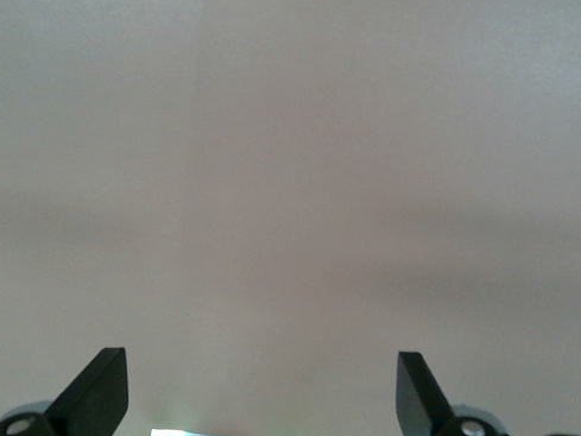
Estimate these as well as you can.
Which is more close to camera, the point at <530, 237> or the point at <430, 1>? Answer: That's the point at <430, 1>.
Compare the point at <278, 26> with the point at <26, 427>: which one is closer to the camera? Answer: I'd say the point at <26, 427>.
Please tell me the depth of the point at <228, 36> as seen from the camera. Answer: It's about 20.8 inches away.
Tell me how far into the scene the point at <202, 26> sits, measured from the camera. Answer: Looks like 20.7 inches.
Is the separation between the point at <408, 277> and the camera under 53 inches? True or false? Answer: True
Kindly provide the distance between the point at <430, 1> and the point at <530, 237>. Answer: Around 12.7 inches.
